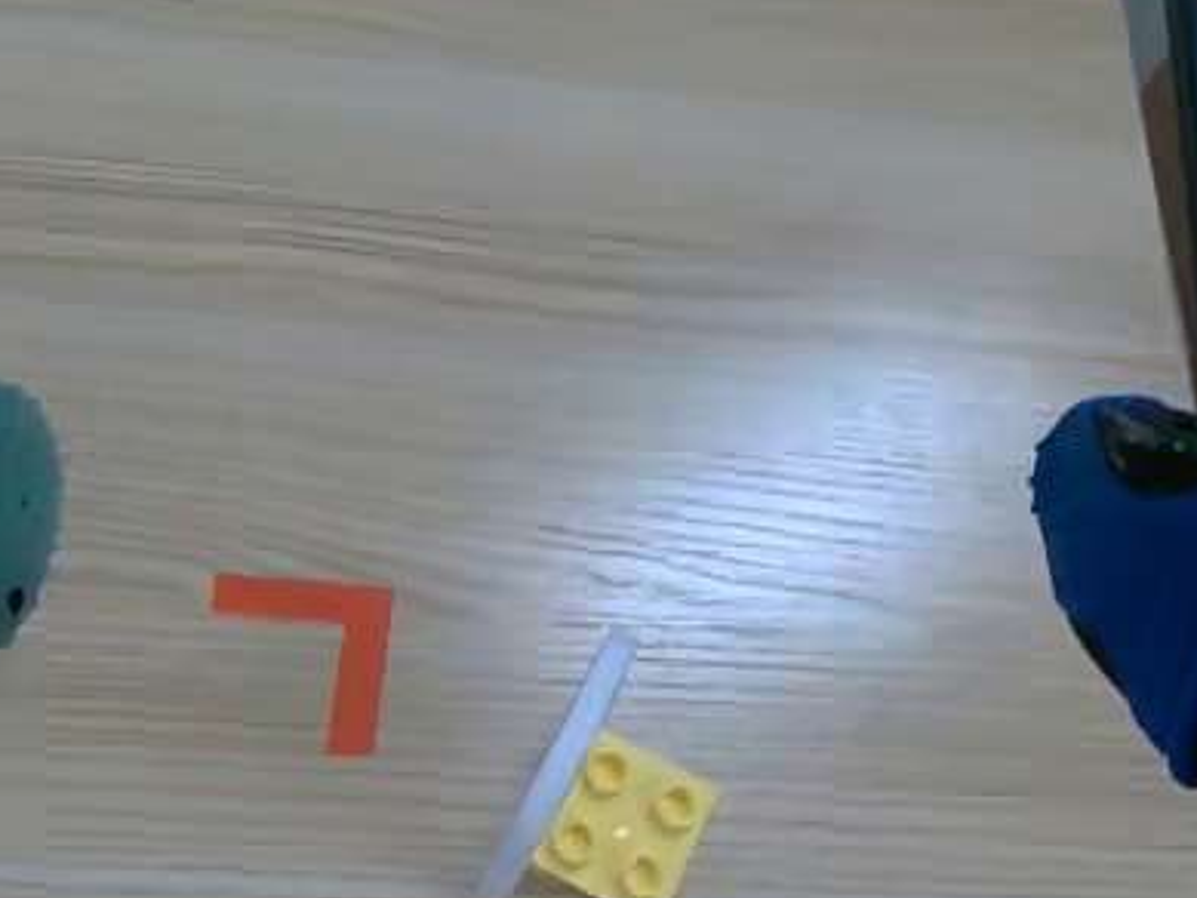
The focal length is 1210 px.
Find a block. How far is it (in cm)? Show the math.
Location: (632, 816)
Edge pixels: (593, 895), (665, 759)
Apparent size = √((665 - 593)² + (895 - 759)²) = 154 px
Real size ≈ 3.2 cm
Distance from the camera = focal length × real size / apparent size = 1210 × 3.2 / 154 = 25.1 cm
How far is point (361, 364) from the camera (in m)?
0.321
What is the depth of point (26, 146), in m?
0.336
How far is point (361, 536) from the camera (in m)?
0.300
